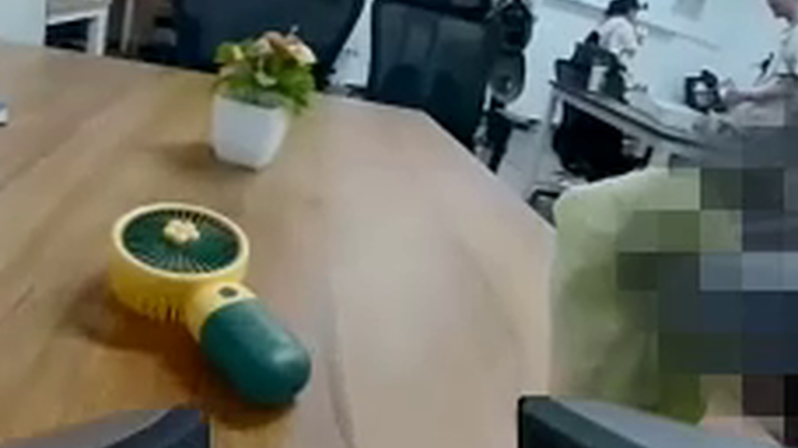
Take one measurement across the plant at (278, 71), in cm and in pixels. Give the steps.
True size ≈ 9.7 cm
Edges: (218, 71), (313, 71)
Size in the image = 313 − 218 = 95 px
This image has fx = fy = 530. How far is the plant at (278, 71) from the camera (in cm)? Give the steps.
Depth = focal length × true size ÷ size in the image = 530 × 9.7 ÷ 95 = 54.1 cm
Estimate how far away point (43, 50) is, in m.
0.943
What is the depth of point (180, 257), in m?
0.291
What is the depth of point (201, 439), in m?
0.085
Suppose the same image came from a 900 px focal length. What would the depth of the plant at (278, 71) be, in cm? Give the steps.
Depth = focal length × true size ÷ size in the image = 900 × 9.7 ÷ 95 = 91.9 cm
